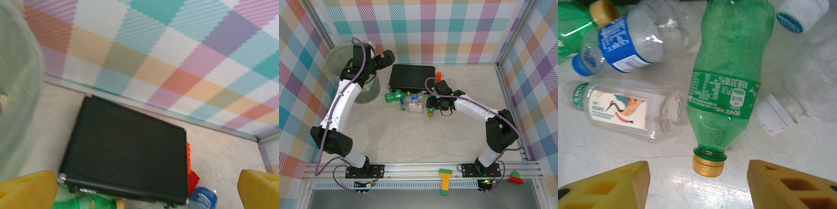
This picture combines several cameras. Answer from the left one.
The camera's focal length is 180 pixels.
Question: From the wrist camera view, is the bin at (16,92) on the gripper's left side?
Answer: Yes

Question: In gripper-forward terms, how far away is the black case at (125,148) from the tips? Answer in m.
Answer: About 0.264 m

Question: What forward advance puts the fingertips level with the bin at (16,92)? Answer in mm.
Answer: About 74 mm

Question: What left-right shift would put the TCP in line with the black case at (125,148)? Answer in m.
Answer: Left by 0.046 m

